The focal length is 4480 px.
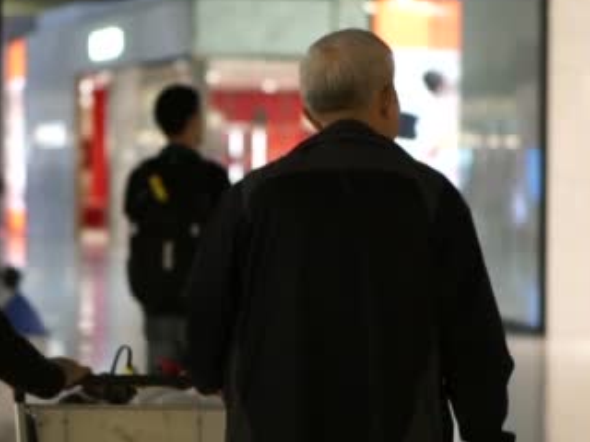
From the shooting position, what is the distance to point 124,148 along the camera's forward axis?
74431mm

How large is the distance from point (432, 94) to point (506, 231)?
2.06 meters

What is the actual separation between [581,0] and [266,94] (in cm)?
2448

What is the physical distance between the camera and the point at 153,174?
14.0m

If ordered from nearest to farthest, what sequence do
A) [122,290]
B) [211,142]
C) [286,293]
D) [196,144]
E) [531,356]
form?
[286,293], [196,144], [531,356], [122,290], [211,142]

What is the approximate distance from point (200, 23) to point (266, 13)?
74.6 inches

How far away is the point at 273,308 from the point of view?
20.6 ft

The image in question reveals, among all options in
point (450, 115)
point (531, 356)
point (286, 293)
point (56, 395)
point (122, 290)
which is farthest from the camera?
point (122, 290)

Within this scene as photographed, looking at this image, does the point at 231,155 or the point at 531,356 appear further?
the point at 231,155

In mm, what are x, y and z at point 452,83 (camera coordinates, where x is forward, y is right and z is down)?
(38507, 1354, -1180)

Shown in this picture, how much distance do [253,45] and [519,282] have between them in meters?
15.9

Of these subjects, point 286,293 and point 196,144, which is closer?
point 286,293

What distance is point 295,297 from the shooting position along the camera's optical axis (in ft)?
20.6

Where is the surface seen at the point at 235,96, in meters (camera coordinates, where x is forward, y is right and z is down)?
(59.38, -0.79, -1.65)

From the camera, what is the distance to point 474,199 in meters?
38.1

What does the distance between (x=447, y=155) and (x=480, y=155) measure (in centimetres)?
112

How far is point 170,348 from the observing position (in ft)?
45.8

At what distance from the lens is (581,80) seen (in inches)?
1418

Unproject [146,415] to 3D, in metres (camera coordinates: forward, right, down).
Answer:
(7.46, -0.25, 0.32)

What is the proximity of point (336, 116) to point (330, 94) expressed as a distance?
4 centimetres

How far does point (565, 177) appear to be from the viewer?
36195mm

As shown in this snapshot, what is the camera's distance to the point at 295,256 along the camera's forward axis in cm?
628

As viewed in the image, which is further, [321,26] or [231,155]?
[231,155]
